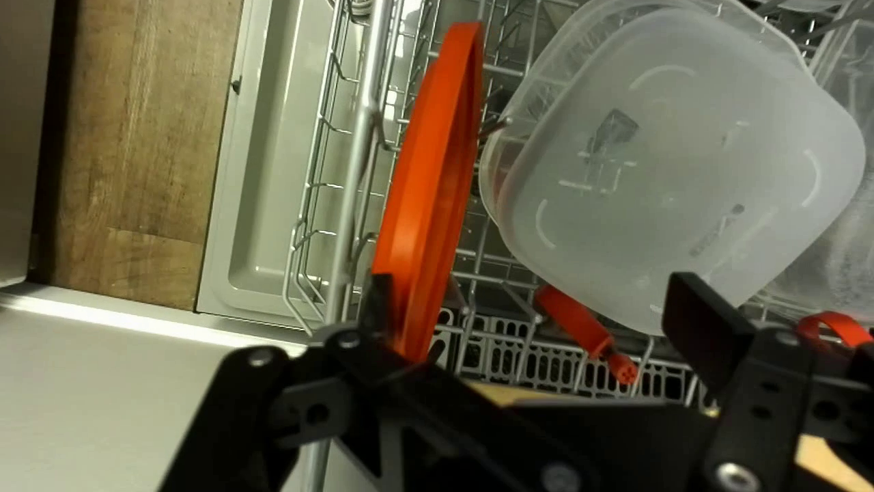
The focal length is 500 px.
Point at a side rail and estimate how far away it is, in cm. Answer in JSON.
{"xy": [359, 163], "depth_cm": 17.2}
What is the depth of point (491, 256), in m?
0.32
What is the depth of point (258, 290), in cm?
65.1
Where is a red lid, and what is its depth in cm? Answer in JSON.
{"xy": [430, 197], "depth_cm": 18.6}
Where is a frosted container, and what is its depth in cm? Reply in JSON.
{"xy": [683, 158], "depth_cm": 22.8}
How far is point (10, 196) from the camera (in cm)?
66.7
